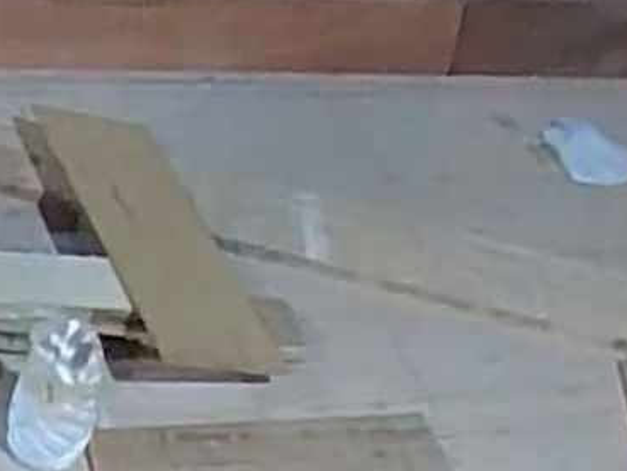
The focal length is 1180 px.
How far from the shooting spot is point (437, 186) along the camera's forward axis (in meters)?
1.358

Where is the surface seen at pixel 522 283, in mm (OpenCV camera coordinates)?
(207, 49, 1251)

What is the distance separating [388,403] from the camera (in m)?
1.071

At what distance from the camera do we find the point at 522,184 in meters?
1.433

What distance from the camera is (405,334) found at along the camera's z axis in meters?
1.157

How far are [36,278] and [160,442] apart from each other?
16.9cm

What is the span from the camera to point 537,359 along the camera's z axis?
117.8 cm

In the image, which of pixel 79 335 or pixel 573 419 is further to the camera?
pixel 573 419

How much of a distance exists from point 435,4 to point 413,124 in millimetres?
772

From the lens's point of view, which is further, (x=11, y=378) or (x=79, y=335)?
(x=11, y=378)

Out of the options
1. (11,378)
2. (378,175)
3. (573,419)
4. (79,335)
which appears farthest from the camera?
(378,175)

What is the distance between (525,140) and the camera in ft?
4.901

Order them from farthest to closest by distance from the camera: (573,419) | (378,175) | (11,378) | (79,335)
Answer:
(378,175) → (573,419) → (11,378) → (79,335)

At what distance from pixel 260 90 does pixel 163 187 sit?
0.941ft

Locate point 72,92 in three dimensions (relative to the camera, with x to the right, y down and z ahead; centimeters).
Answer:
(-25.3, -15.1, 122.7)

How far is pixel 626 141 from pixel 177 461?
33.22 inches

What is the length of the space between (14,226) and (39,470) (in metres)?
0.286

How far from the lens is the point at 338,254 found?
1199mm

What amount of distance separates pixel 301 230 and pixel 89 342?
396 mm

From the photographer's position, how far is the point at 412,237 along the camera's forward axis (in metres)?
1.247

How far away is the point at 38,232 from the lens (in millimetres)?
1069

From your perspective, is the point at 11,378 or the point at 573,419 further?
the point at 573,419

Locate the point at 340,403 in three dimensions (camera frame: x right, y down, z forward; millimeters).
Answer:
(23, 147, 1046)
